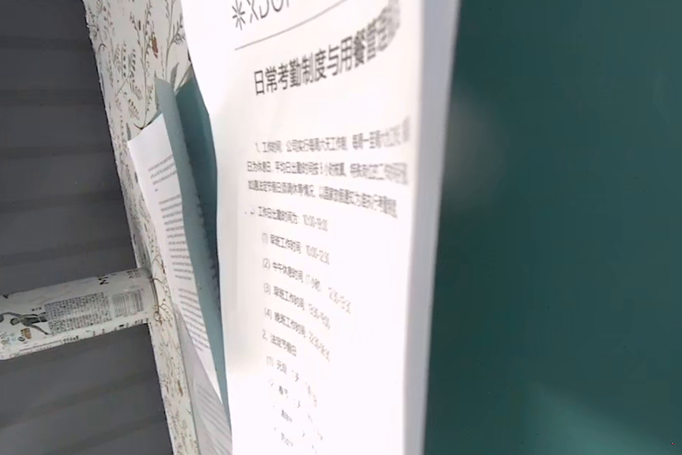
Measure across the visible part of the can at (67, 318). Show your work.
Actual size ≈ 5.4 cm
Edges: (61, 284), (72, 341)
Size in pixels = √((72 − 61)² + (341 − 284)²) = 58 px
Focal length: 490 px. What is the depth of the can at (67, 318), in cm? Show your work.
Depth = focal length × actual size / size in pixels = 490 × 5.4 / 58 = 45.6 cm
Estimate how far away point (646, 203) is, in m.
0.09
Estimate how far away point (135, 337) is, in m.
0.64
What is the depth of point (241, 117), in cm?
21.0
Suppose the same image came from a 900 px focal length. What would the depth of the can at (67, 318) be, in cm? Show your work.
Depth = focal length × actual size / size in pixels = 900 × 5.4 / 58 = 83.8 cm
